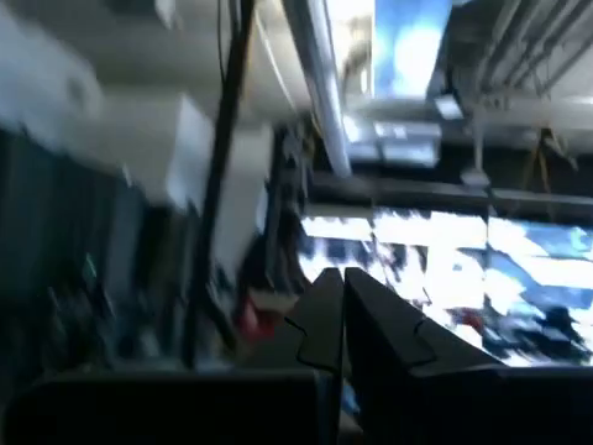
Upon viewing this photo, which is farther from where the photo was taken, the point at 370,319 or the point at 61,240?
the point at 61,240

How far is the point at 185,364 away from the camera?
2.572ft

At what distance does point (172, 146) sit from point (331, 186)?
6.085 ft

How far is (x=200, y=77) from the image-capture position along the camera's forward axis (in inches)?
93.23

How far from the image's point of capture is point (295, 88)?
9.009ft

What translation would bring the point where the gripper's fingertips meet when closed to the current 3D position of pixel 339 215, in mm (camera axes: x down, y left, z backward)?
(-81, -378, -3586)

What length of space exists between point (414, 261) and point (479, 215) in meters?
0.725

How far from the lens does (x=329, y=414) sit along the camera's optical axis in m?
0.036

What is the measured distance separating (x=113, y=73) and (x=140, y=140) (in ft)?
1.561

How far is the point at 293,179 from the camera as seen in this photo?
11.097 feet

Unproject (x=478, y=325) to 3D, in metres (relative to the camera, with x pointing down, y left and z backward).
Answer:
(0.886, -1.567, -3.400)

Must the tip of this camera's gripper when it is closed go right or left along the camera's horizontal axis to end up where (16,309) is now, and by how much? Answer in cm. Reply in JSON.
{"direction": "left", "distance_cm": 62.2}

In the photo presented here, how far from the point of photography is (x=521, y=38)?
214.5 cm

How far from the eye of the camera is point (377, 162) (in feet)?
12.293

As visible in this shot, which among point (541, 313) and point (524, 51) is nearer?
point (524, 51)

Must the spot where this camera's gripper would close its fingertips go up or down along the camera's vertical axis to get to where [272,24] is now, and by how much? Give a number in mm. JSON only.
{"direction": "up", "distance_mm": 1098}

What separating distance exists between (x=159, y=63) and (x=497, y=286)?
312.8cm

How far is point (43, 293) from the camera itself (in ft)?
3.041

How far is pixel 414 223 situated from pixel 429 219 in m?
0.138

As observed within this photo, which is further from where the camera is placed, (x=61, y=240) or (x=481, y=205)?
(x=481, y=205)

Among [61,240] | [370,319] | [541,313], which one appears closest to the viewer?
[370,319]

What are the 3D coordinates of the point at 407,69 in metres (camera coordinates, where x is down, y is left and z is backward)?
(-0.951, -0.690, -2.476)

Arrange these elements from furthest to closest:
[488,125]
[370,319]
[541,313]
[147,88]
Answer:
[541,313], [488,125], [147,88], [370,319]

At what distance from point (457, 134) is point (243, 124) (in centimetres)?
171.7

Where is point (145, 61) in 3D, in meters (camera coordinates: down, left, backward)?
(-0.886, 0.829, -2.235)

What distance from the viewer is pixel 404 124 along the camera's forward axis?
3129 mm

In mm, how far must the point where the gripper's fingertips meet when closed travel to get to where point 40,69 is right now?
2161
